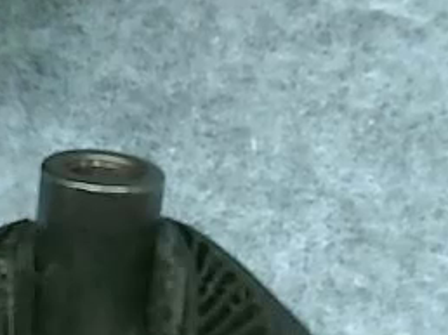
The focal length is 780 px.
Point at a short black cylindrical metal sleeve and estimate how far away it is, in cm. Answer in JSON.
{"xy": [98, 198], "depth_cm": 11.0}
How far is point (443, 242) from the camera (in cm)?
14.9
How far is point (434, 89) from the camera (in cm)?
14.5
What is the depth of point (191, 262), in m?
0.116
